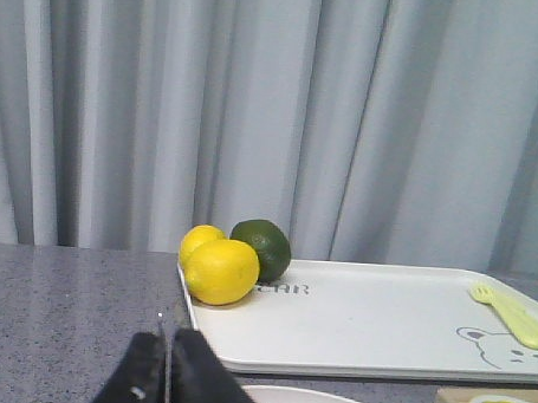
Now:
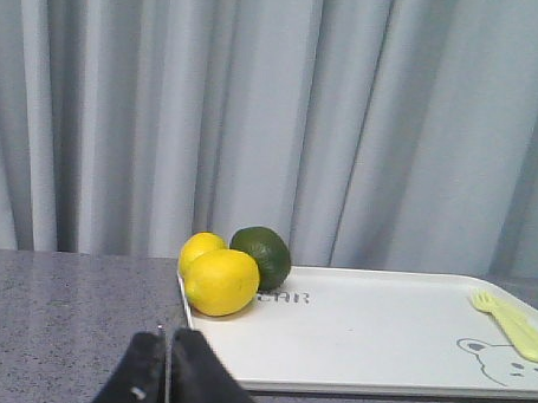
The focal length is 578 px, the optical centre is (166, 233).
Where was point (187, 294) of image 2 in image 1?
[187, 284]
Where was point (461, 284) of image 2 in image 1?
[460, 278]
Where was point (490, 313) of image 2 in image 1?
[489, 304]
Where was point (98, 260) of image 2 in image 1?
[99, 254]
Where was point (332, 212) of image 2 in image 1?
[332, 207]
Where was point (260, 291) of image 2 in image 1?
[260, 282]
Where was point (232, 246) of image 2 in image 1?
[232, 237]
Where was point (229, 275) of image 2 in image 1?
[230, 264]
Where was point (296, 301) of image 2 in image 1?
[296, 292]
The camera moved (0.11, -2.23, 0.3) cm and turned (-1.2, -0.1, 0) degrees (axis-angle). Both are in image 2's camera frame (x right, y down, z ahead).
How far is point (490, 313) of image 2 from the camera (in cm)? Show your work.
Match in image 1: (489, 304)
Lens distortion: small
Without the rotation = (489, 304) rotated by (1.2, 0.1, 0) degrees = (490, 292)
Shift in y = 292 − 313 = -21 px
Pixels from centre = 292 − 233 = 59 px
Depth = (focal length × move down − pixels from centre × move ahead) ÷ shift = (578 × (-2.23) − 59 × 0.3) ÷ (-21) = (-1288.94 − 17.7) ÷ (-21) = -1306.64 ÷ (-21) = 62.2 cm
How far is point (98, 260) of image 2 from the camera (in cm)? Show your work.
Match in image 1: (99, 254)
Lens distortion: small
Without the rotation = (99, 254) rotated by (1.2, 0.1, 0) degrees = (100, 242)
Shift in y = 242 − 260 = -18 px
Pixels from centre = 242 − 233 = 9 px
Depth = (focal length × move down − pixels from centre × move ahead) ÷ shift = (578 × (-2.23) − 9 × 0.3) ÷ (-18) = (-1288.94 − 2.7) ÷ (-18) = -1291.64 ÷ (-18) = 71.8 cm
